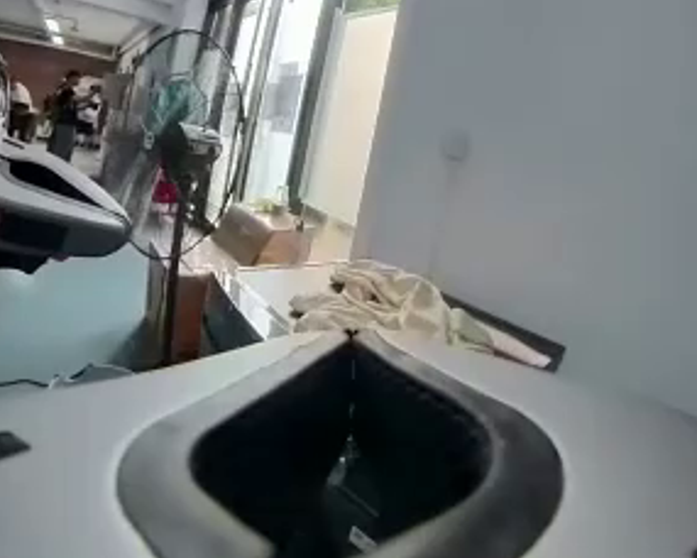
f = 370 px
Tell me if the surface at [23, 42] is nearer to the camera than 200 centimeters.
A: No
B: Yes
A
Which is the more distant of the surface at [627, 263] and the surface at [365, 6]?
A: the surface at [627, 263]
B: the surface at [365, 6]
B
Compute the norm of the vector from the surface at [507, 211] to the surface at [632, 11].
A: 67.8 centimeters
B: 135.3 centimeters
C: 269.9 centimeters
A
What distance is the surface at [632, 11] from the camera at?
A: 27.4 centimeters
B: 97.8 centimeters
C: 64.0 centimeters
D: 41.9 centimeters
C
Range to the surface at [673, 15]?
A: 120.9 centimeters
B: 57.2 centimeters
B
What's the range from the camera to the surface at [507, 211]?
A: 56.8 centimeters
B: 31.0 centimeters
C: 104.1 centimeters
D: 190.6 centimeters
C
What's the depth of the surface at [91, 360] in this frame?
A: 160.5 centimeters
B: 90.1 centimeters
A
